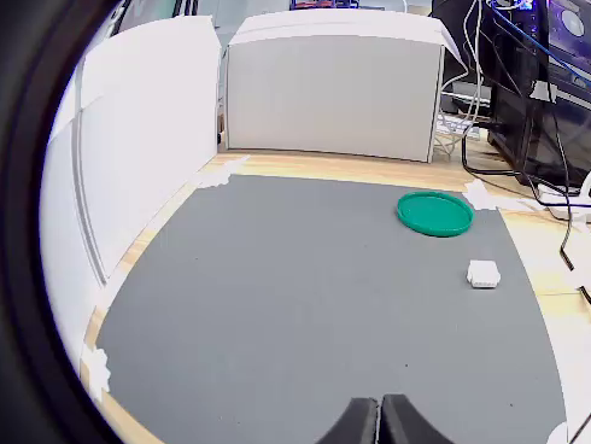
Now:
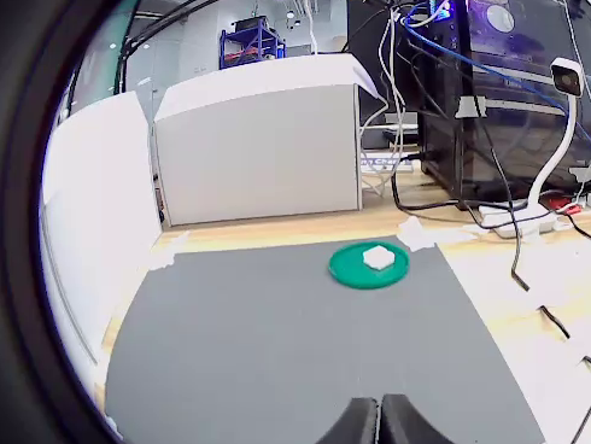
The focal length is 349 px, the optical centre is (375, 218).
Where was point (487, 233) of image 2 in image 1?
[543, 210]
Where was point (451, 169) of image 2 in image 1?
[517, 144]
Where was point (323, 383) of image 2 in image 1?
[377, 319]
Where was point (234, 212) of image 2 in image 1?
[301, 144]
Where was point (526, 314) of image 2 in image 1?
[568, 291]
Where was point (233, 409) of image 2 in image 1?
[271, 338]
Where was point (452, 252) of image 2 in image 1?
[511, 219]
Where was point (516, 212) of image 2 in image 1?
[570, 198]
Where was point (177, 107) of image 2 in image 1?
[256, 35]
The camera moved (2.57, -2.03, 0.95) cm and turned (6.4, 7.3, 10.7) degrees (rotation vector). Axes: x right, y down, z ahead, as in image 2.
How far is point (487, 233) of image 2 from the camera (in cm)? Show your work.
In image 1: (543, 210)
Lens distortion: too large to triangulate
Depth ≈ 43.6 cm
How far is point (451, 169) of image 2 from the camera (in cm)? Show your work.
In image 1: (517, 144)
Lens distortion: too large to triangulate
Depth ≈ 52.0 cm
